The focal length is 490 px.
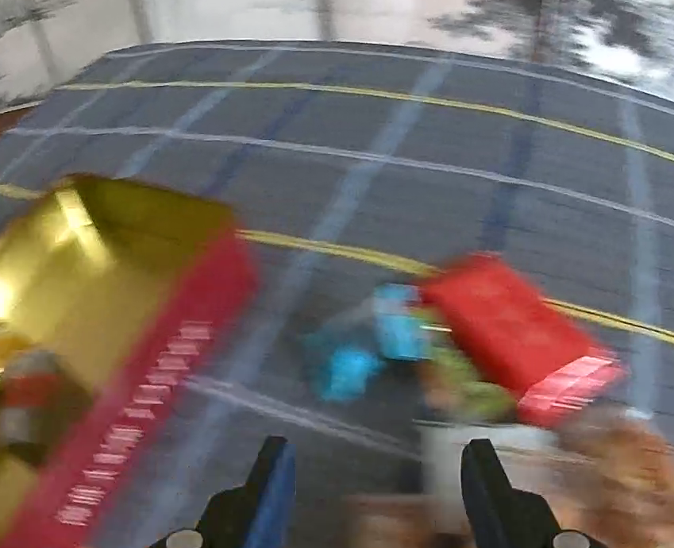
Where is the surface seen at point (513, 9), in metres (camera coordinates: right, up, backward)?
(0.334, 0.532, -0.821)

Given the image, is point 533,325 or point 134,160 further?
point 134,160

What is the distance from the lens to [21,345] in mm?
273

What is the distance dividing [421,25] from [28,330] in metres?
0.948

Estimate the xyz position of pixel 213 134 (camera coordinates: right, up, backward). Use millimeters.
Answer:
(-115, 129, -428)

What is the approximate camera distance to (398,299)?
0.789ft

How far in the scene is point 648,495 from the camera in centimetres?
14.6

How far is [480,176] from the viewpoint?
34.5cm

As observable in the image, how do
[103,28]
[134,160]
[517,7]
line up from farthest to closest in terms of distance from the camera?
[103,28] > [517,7] > [134,160]

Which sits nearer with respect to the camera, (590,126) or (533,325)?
(533,325)

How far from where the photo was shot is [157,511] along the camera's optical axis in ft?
0.649

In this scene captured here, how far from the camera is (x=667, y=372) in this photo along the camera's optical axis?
0.713 ft

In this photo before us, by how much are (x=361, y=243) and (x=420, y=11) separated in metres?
0.831

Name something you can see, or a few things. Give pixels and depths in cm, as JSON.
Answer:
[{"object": "red box", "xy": [513, 327], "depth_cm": 23.1}, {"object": "tin", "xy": [132, 391], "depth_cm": 20.7}, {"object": "blue packet", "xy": [354, 359], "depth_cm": 22.8}]

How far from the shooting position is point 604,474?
0.523ft

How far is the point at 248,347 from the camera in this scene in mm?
259

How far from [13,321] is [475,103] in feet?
1.401

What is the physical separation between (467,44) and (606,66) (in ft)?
0.963
